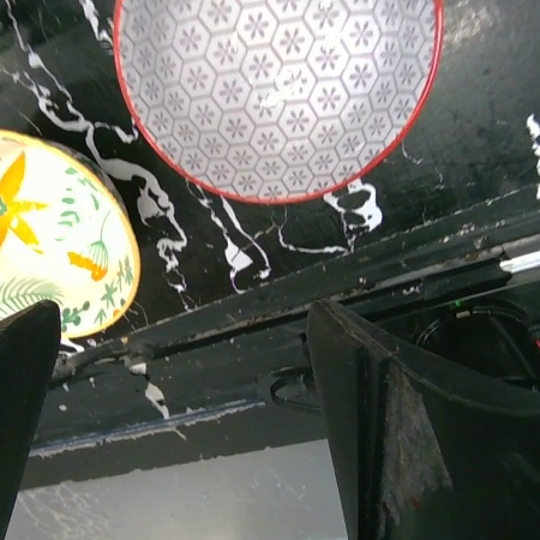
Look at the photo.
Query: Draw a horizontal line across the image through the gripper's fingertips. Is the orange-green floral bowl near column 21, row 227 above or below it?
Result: above
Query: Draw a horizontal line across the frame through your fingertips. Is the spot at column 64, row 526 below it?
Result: yes
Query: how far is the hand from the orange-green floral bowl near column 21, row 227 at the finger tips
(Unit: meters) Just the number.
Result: 0.176
